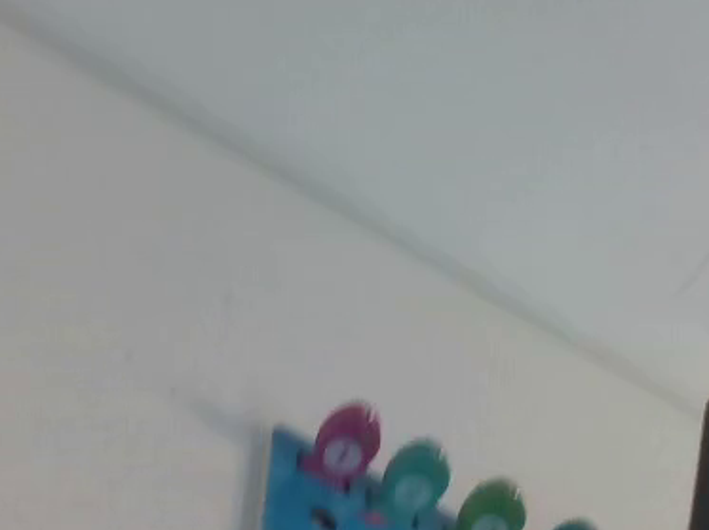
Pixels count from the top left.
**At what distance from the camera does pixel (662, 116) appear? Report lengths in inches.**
29.2 in

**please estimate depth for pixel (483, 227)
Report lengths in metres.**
0.778 m

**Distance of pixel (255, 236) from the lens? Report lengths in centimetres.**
65.2 cm

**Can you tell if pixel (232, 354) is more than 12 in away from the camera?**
yes

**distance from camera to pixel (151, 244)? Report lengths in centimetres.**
56.5 cm

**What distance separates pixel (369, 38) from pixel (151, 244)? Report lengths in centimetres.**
22.2 cm

